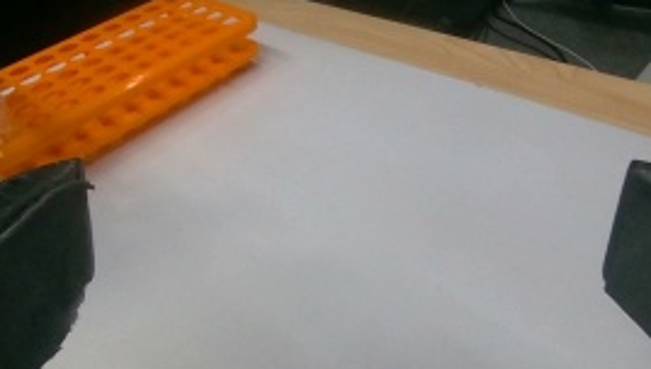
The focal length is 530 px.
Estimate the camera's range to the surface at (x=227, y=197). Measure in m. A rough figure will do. roughly 0.35 meters
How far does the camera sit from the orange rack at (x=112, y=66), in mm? roughly 404 millimeters
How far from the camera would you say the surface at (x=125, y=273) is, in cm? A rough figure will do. roughly 31 centimeters
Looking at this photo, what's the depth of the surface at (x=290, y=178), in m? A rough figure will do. roughly 0.36 meters
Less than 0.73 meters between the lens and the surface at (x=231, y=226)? yes
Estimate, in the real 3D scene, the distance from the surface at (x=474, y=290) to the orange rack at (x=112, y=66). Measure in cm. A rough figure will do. roughly 31 centimeters
